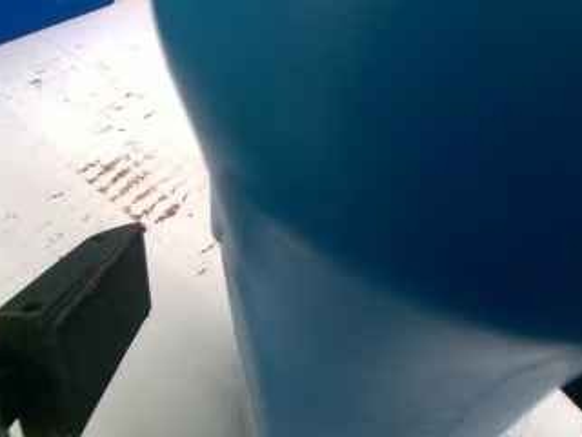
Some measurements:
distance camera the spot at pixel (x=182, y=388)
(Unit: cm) Looks like 15.9 cm.
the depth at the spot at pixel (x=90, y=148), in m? Roughly 0.251 m from the viewpoint.
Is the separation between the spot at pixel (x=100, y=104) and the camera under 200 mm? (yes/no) no
